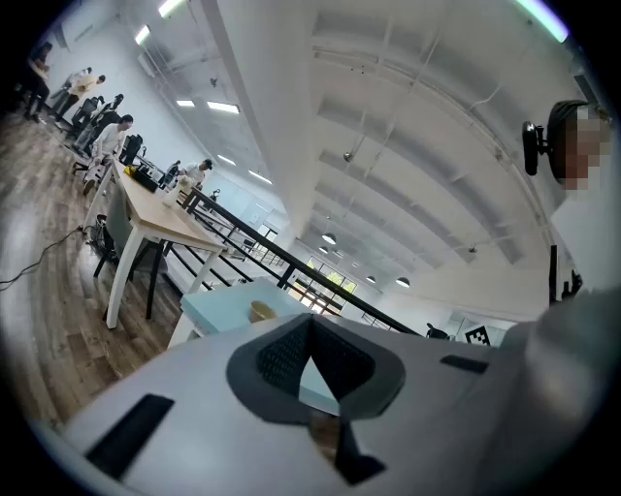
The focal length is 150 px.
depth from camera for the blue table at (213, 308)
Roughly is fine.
I'd estimate 0.35 m.

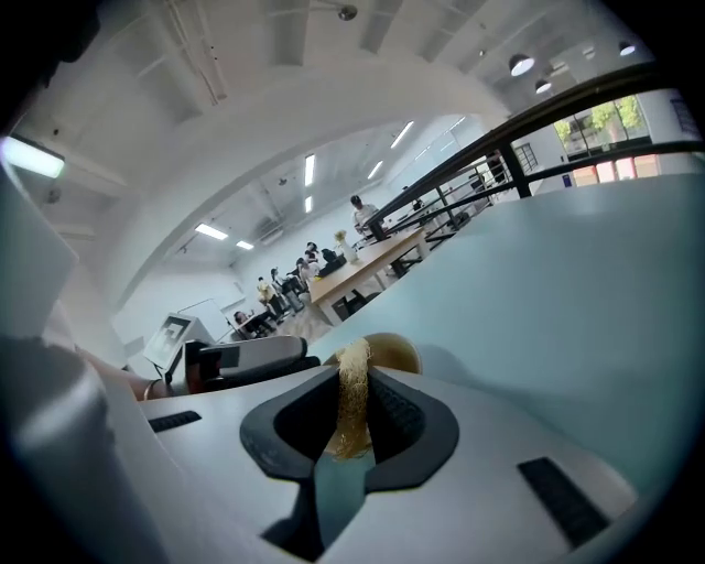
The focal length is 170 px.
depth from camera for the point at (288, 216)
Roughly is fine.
I'd estimate 5.48 m.

